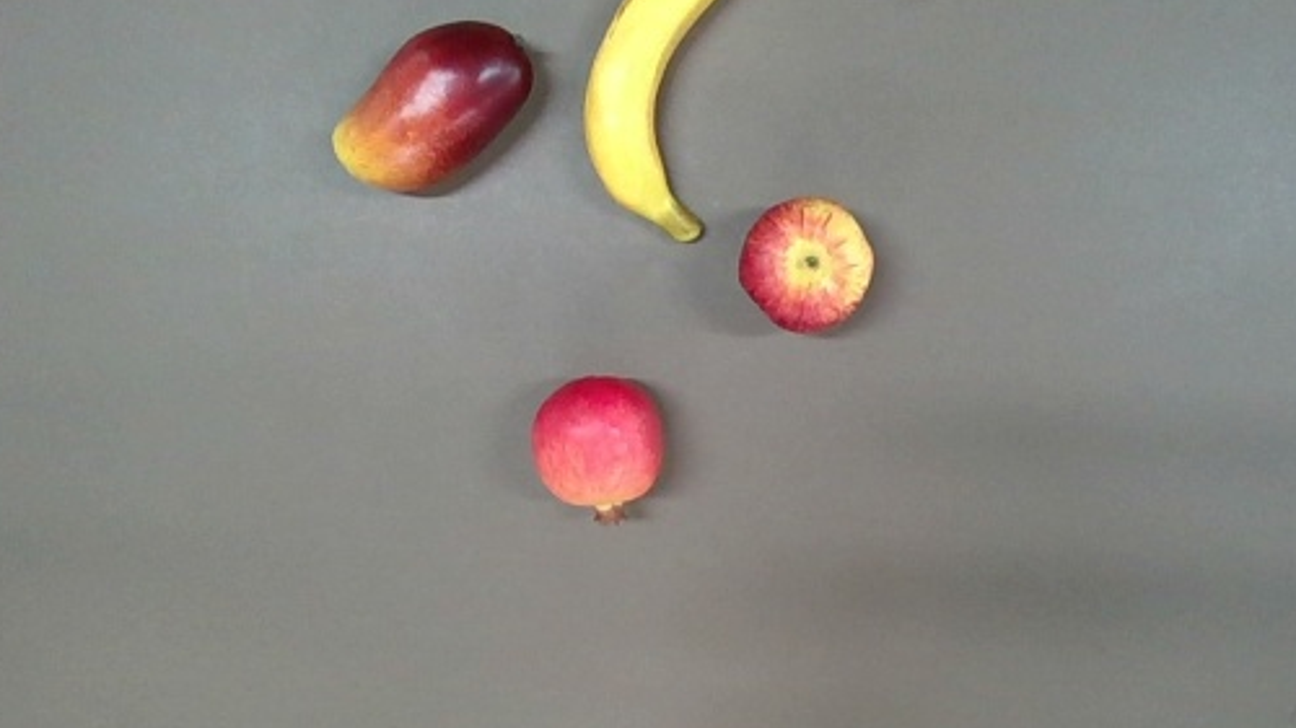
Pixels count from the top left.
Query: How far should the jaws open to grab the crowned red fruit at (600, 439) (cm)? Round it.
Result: 8 centimetres
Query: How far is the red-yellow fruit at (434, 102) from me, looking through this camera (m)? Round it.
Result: 0.54 metres
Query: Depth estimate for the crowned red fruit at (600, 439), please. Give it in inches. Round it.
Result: 22 inches
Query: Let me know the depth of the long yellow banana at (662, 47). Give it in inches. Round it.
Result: 22 inches
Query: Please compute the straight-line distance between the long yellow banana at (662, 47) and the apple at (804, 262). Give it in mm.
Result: 144 millimetres
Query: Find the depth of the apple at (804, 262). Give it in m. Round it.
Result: 0.54 metres
